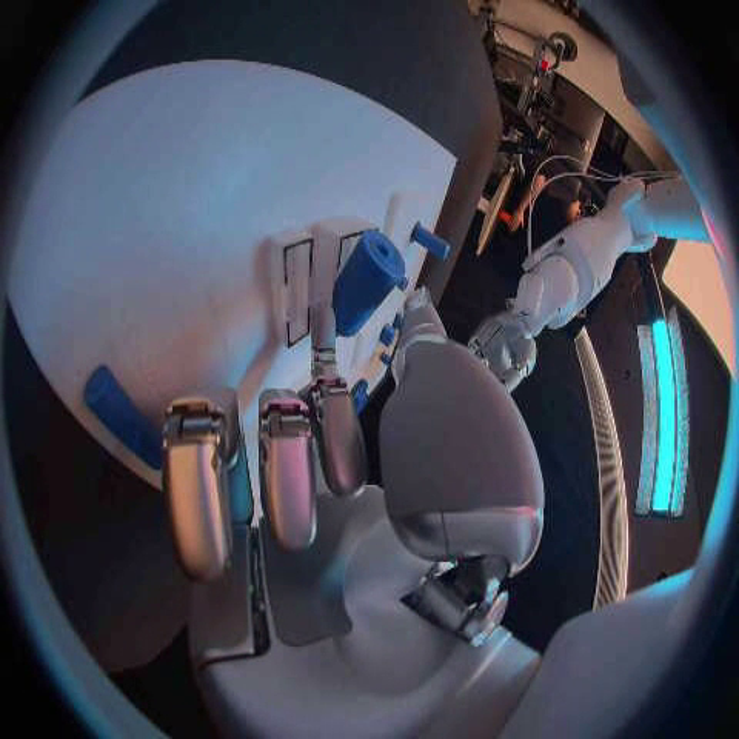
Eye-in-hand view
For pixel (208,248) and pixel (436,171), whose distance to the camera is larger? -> Pixel (436,171).
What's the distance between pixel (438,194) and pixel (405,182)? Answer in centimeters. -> 9.8 centimetres.
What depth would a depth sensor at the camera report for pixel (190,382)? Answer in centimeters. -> 8.6 centimetres.
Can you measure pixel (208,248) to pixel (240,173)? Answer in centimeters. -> 2.9 centimetres.
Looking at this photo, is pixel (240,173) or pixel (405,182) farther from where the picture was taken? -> Pixel (405,182).
